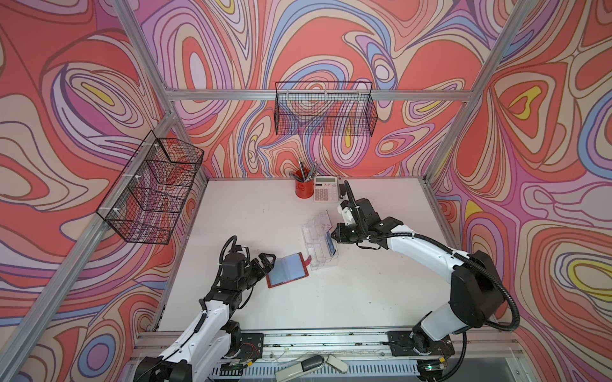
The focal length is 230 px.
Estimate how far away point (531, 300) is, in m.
0.694
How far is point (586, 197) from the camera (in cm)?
56.4
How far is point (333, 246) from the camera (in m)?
0.855
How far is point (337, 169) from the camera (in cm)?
125.9
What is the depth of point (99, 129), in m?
0.638
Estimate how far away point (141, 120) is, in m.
0.811
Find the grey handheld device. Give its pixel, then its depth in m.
(311, 364), 0.669 m
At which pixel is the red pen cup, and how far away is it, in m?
(303, 190), 1.115 m
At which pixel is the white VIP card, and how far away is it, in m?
(318, 215), 0.977 m
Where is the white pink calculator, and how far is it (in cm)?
(326, 187), 117.7 cm
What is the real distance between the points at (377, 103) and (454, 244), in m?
0.709
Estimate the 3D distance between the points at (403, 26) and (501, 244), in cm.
81.4
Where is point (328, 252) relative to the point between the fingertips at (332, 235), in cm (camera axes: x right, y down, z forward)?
-1.3, 6.9, 2.6
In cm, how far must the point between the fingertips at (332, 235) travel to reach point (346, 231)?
11.2
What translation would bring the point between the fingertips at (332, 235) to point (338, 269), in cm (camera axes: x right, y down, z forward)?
2.9, 14.2, 4.8
